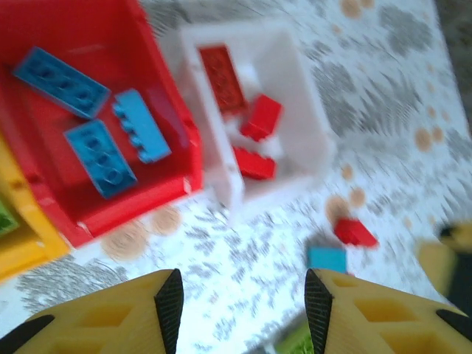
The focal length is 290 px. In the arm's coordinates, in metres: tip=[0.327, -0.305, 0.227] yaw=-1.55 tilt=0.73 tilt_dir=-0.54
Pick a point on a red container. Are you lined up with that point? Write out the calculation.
Red container: at (102, 37)
Where the gripper would land if it went straight down: (152, 242)
Gap right in the image: about -0.055 m
Gap up in the image: about 0.189 m
Image right, in the arm's axes = (cos(yaw), sin(yaw)) = (cos(-1.55), sin(-1.55)) = (0.021, -1.000)
Image up, in the arm's axes = (-sin(yaw), cos(yaw)) = (1.000, 0.021)
Move = gap right * image right + gap up * image up = -0.055 * (0.021, -1.000) + 0.189 * (1.000, 0.021) = (0.188, 0.059) m
Target = tip + move = (0.327, -0.305) + (0.188, 0.059) = (0.515, -0.246) m
Distance to move = sqrt(0.188^2 + 0.059^2) = 0.197 m
Lined up (within 0.02 m)? 0.197 >= 0.02, so no
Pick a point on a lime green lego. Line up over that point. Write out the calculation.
Lime green lego: at (299, 343)
Where the gripper would land if it went straight down: (152, 242)
Gap right in the image: about 0.155 m
Gap up in the image: about -0.114 m
Image right, in the arm's axes = (cos(yaw), sin(yaw)) = (cos(-1.55), sin(-1.55)) = (0.021, -1.000)
Image up, in the arm's axes = (-sin(yaw), cos(yaw)) = (1.000, 0.021)
Move = gap right * image right + gap up * image up = 0.155 * (0.021, -1.000) + (-0.114) * (1.000, 0.021) = (-0.111, -0.157) m
Target = tip + move = (0.327, -0.305) + (-0.111, -0.157) = (0.216, -0.462) m
Distance to move = sqrt((-0.111)^2 + (-0.157)^2) = 0.192 m
Already lined up (within 0.02 m)? 0.192 >= 0.02, so no
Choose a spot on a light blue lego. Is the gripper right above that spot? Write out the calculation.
Light blue lego: at (72, 90)
Where the gripper would land if it went straight down: (152, 242)
Gap right in the image: about -0.075 m
Gap up in the image: about 0.134 m
Image right, in the arm's axes = (cos(yaw), sin(yaw)) = (cos(-1.55), sin(-1.55)) = (0.021, -1.000)
Image up, in the arm's axes = (-sin(yaw), cos(yaw)) = (1.000, 0.021)
Move = gap right * image right + gap up * image up = -0.075 * (0.021, -1.000) + 0.134 * (1.000, 0.021) = (0.132, 0.078) m
Target = tip + move = (0.327, -0.305) + (0.132, 0.078) = (0.459, -0.227) m
Distance to move = sqrt(0.132^2 + 0.078^2) = 0.153 m
Lined up (within 0.02 m)? 0.153 >= 0.02, so no
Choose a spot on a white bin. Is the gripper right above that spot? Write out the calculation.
White bin: at (271, 68)
Where the gripper would land if it went straight down: (152, 242)
Gap right in the image: about 0.118 m
Gap up in the image: about 0.189 m
Image right, in the arm's axes = (cos(yaw), sin(yaw)) = (cos(-1.55), sin(-1.55)) = (0.021, -1.000)
Image up, in the arm's axes = (-sin(yaw), cos(yaw)) = (1.000, 0.021)
Move = gap right * image right + gap up * image up = 0.118 * (0.021, -1.000) + 0.189 * (1.000, 0.021) = (0.191, -0.114) m
Target = tip + move = (0.327, -0.305) + (0.191, -0.114) = (0.518, -0.419) m
Distance to move = sqrt(0.191^2 + (-0.114)^2) = 0.222 m
Lined up (within 0.02 m)? 0.222 >= 0.02, so no
